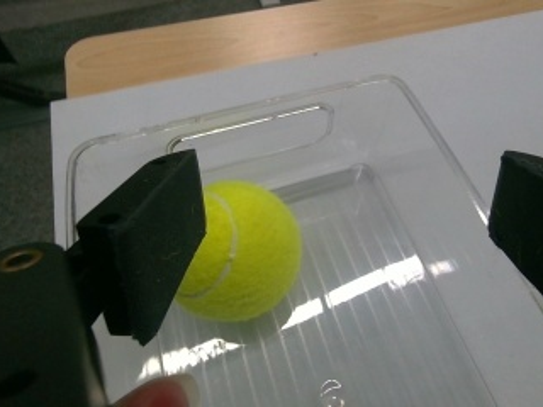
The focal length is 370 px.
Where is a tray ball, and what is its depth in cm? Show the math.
Location: (245, 253)
Endpoints: (227, 321), (262, 187)
Size in the image = sqrt((262 - 227)**2 + (321 - 187)**2) = 138 px
Real size ~ 6.2 cm
Distance = focal length * real size / size in the image = 370 * 6.2 / 138 = 16.6 cm
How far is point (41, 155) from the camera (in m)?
1.021
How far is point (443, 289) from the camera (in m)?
0.204
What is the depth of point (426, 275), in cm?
20.9
